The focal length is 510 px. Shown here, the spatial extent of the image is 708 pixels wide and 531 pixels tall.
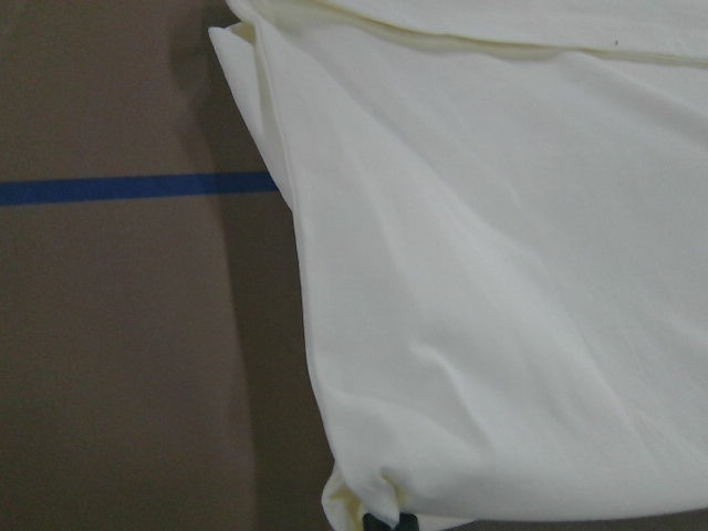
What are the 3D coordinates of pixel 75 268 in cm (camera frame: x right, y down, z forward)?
(-10.7, 0.0, 19.7)

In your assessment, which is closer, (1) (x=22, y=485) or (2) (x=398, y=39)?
(1) (x=22, y=485)

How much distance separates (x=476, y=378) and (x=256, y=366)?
0.085 metres

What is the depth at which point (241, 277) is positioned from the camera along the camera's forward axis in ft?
0.686

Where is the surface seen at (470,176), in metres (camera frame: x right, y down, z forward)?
(0.055, -0.044, 0.244)

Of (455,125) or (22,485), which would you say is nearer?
(22,485)

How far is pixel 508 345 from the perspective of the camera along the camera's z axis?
21.0 cm

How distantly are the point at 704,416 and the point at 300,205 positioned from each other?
19.8 centimetres

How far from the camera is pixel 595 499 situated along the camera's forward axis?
19.4 cm

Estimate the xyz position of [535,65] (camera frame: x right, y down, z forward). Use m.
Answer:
(0.101, -0.113, 0.286)

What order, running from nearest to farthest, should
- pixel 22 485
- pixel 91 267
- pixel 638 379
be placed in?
pixel 22 485 → pixel 91 267 → pixel 638 379

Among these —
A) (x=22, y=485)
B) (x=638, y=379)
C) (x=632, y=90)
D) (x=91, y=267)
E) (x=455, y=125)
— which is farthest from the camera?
(x=632, y=90)

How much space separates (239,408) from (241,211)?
82 millimetres

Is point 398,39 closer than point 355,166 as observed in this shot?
No

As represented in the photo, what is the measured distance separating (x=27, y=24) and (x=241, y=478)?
220mm

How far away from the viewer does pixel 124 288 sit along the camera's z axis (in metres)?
0.198

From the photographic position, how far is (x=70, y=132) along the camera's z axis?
217mm

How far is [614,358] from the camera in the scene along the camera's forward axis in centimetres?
22.4

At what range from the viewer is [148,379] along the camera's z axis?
18.7cm

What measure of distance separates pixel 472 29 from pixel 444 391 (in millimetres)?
207

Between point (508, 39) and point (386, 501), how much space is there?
253 mm

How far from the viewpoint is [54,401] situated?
0.586ft

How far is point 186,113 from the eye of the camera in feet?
0.760
